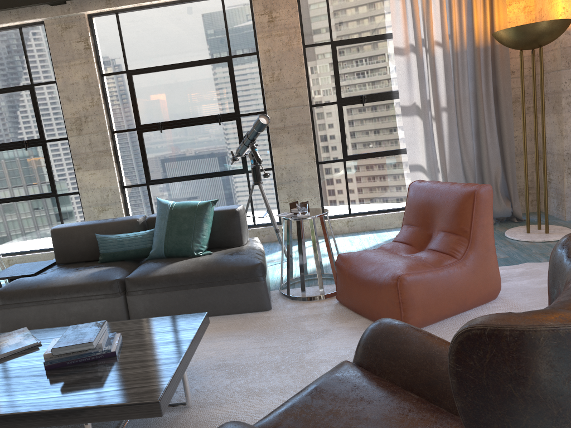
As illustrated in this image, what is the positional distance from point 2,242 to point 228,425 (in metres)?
5.60

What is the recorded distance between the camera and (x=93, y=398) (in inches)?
78.1

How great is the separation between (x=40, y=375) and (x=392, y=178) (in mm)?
4124

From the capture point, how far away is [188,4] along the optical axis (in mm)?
5243

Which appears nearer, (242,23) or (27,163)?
(242,23)

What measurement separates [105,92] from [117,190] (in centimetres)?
109

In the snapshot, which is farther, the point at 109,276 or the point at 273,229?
the point at 273,229

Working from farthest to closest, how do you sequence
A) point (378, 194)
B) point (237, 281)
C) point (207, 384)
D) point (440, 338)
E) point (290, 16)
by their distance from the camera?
point (378, 194)
point (290, 16)
point (237, 281)
point (207, 384)
point (440, 338)

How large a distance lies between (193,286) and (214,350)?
669mm

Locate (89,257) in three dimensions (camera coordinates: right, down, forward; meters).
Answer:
(-1.64, 0.37, 4.14)

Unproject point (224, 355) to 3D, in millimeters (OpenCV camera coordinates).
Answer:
(-357, 830, 2891)

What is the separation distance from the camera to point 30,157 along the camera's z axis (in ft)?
18.6

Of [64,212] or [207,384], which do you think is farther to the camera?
[64,212]

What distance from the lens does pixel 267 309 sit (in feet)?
11.5

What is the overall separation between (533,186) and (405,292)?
3.27 metres

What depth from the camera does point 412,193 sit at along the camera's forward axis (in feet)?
11.6

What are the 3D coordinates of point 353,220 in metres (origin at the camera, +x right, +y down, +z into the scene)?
(0.76, 0.07, 5.52)

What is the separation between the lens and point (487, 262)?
10.2 ft

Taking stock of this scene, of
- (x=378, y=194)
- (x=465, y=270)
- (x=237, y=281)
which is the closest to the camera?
(x=465, y=270)

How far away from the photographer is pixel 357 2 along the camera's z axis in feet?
16.9

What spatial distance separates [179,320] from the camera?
2704 millimetres

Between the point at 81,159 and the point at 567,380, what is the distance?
5.58 metres

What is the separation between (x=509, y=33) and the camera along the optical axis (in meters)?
4.09
